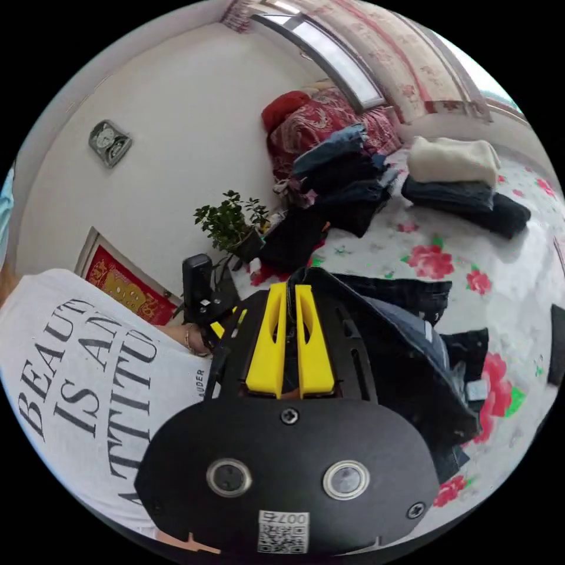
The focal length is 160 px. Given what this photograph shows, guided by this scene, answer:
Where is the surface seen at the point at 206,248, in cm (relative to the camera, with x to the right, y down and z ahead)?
(-60.9, -29.9, 117.5)

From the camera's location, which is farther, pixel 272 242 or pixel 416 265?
pixel 272 242

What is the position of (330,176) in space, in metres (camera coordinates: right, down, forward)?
(0.180, -0.435, 0.552)

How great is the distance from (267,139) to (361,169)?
3.271ft

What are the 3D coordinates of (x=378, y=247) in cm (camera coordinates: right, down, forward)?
(30.9, -13.1, 48.4)

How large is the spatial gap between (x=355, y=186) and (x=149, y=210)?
1.227 m

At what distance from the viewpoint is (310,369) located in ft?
0.207

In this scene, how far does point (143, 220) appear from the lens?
2.701 feet

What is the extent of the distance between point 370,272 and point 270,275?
0.436 m

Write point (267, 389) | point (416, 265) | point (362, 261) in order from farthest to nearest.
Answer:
point (362, 261), point (416, 265), point (267, 389)

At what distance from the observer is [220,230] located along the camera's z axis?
815 mm

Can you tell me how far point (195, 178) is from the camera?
0.902 metres

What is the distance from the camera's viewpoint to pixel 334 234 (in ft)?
2.172

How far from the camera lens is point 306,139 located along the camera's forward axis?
2.405 ft

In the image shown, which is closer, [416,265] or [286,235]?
[416,265]

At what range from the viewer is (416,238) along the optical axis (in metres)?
0.406

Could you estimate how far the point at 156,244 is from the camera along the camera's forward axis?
95.1cm

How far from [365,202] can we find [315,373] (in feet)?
2.207

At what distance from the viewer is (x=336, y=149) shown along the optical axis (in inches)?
17.60

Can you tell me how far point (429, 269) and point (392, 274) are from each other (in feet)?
0.344

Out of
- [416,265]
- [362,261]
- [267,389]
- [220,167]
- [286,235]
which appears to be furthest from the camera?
[220,167]

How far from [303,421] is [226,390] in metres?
0.032

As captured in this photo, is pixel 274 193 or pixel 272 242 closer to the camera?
pixel 272 242
